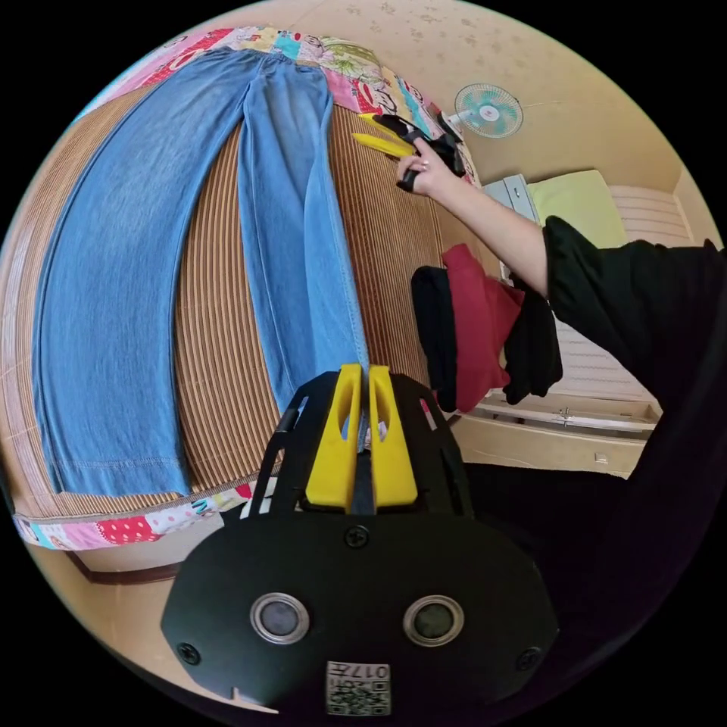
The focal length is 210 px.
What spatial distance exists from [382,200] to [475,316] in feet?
0.947

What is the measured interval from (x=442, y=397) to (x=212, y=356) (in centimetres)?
41.2

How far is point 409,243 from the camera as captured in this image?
391 millimetres

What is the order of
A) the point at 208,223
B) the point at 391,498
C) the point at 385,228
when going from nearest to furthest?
the point at 391,498, the point at 208,223, the point at 385,228

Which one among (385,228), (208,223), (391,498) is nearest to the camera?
(391,498)

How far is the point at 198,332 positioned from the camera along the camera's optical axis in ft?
0.588

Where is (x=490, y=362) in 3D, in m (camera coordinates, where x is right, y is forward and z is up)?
(0.249, 0.387, 0.019)

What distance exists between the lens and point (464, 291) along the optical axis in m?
0.358

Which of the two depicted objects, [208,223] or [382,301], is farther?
[382,301]

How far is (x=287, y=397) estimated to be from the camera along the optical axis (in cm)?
24.5

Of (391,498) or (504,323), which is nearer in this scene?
(391,498)

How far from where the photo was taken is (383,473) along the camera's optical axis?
0.069 meters

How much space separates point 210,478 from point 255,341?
171 mm

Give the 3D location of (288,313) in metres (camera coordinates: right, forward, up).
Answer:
(-0.095, 0.243, 0.071)

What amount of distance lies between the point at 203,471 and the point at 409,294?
43.3cm

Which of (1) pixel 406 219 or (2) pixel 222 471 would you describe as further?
(1) pixel 406 219

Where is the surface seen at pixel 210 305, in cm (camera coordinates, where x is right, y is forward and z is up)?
(-16.5, 18.5, 7.0)

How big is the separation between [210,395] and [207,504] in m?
0.140

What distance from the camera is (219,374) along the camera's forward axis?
19.8cm

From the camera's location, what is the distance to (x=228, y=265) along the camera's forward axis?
0.191 meters

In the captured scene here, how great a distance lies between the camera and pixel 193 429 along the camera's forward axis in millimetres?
179

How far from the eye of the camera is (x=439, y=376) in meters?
0.427

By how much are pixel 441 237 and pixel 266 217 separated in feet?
1.444
